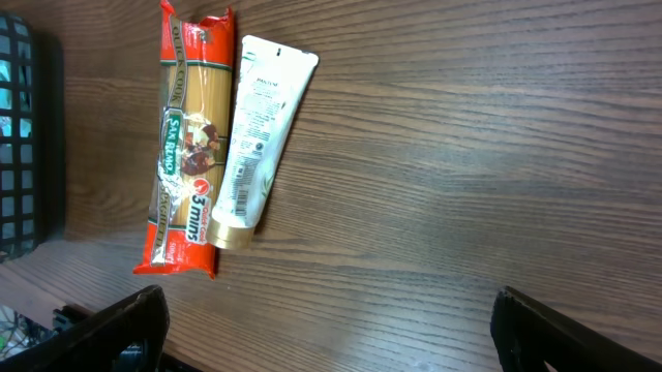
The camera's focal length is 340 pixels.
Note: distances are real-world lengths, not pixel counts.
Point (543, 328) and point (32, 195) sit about 63 cm from each other.
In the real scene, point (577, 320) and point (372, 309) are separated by 17 cm, point to point.
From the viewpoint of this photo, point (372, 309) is 33 cm away.
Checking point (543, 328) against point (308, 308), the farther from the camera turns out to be point (308, 308).
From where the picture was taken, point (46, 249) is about 56 cm away.
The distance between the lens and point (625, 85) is 24 cm.
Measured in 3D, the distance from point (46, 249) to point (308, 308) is 50 cm.
